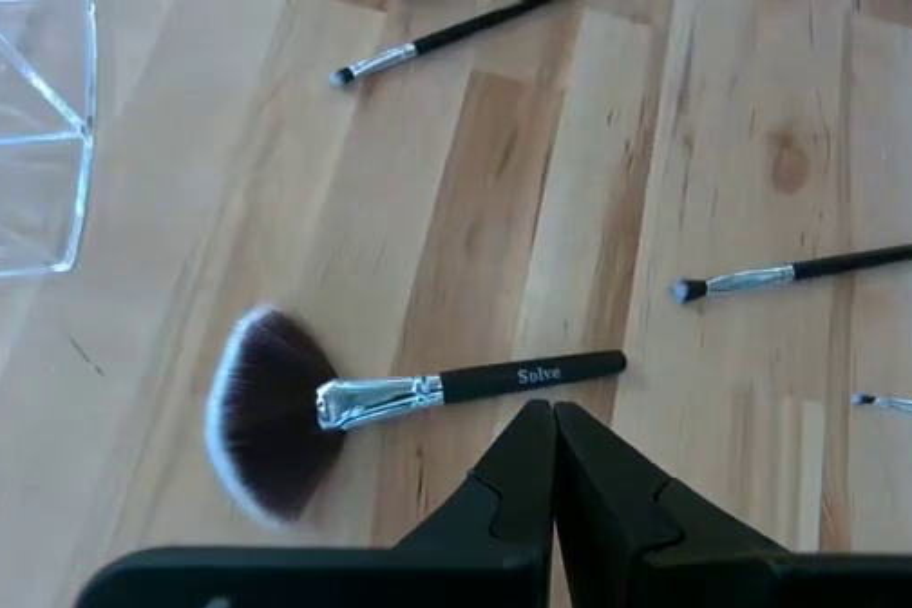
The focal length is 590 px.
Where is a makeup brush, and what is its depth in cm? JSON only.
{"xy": [283, 409], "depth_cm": 21.3}
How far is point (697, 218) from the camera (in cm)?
26.3
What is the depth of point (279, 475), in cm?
21.1
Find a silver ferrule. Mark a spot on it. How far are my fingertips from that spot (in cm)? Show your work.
Where the fingertips would meet: pixel (561, 434), depth ≈ 11.0 cm
Silver ferrule: pixel (355, 400), depth ≈ 21.9 cm
Ahead = object depth − fingertip depth = 21.9 − 11.0 = 10.9 cm
Right of the fingertips ≈ -6.7 cm
Down from the fingertips ≈ 0.7 cm
Straight-line distance = √(ahead² + right² + down²) = √(10.9² + (-6.7)² + 0.7²) = 12.8 cm
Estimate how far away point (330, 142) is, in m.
0.251
